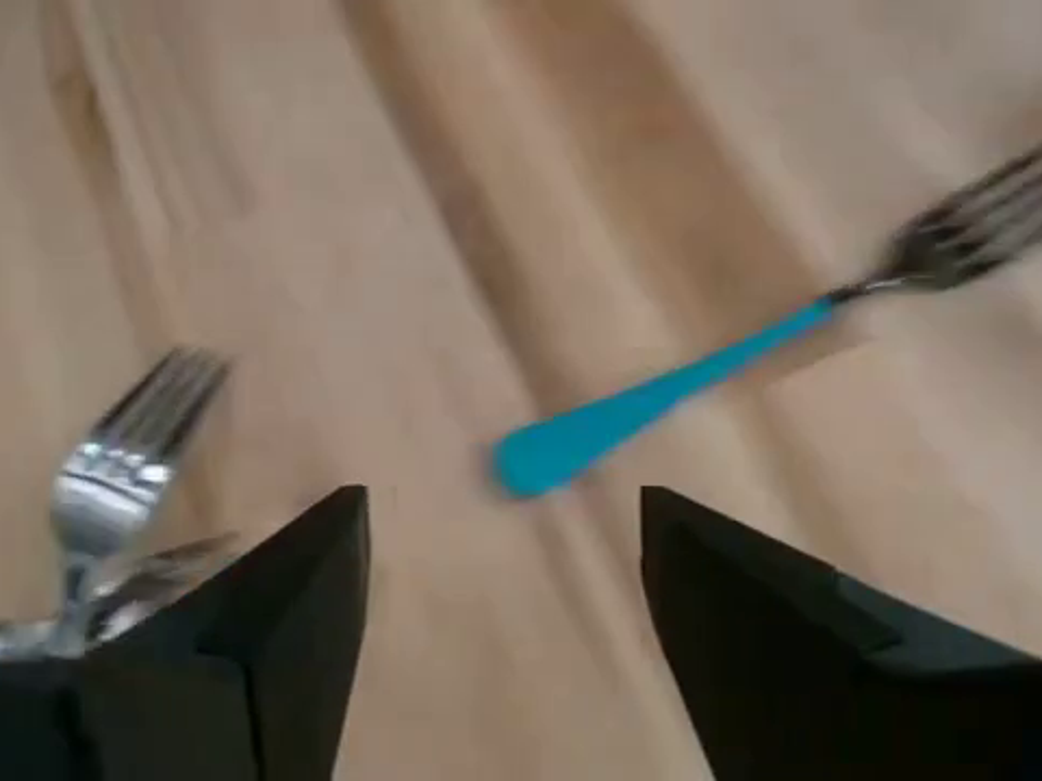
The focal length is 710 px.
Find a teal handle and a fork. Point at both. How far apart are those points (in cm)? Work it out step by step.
Teal handle: at (545, 454), depth ≈ 18.5 cm
Fork: at (116, 474), depth ≈ 18.7 cm
Difference in the image plane ≈ 11.4 cm
Depth difference = 18.7 - 18.5 = 0.2 cm
Total distance = sqrt(difference in the image plane^2 + depth difference^2) = sqrt(11.4^2 + 0.2^2) = 11.4 cm
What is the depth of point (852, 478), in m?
0.175
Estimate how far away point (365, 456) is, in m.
0.194
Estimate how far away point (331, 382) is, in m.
0.201
